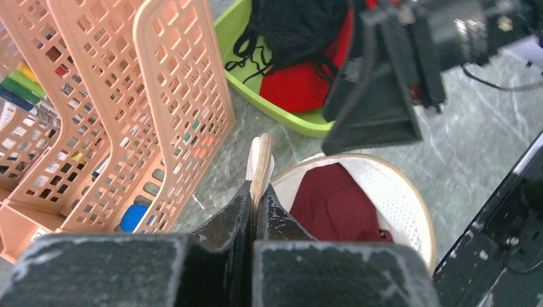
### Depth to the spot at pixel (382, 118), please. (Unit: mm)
210 mm or so.

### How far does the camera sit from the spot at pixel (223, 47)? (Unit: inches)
Around 18.9 in.

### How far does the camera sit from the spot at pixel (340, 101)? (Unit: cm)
The camera is 27.4 cm from the spot at pixel (340, 101).

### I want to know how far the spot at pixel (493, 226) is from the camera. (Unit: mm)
Close to 393 mm.

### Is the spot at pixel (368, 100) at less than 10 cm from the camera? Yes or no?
no

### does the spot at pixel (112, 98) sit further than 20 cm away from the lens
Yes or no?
yes

